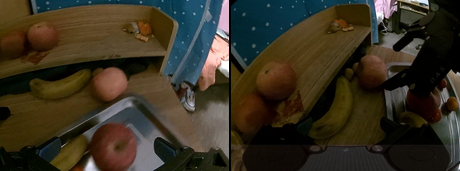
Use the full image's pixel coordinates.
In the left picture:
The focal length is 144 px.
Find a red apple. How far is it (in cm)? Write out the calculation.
Location: (113, 147)
Edge pixels: (93, 159), (136, 137)
Size in pixels = √((136 - 93)² + (159 - 137)²) = 48 px
Physical size ≈ 6.3 cm
Distance = focal length · physical size / size in pixels = 144 · 6.3 / 48 = 18.9 cm
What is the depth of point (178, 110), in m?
0.27
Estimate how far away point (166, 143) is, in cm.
10.8
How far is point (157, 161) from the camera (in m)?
0.21
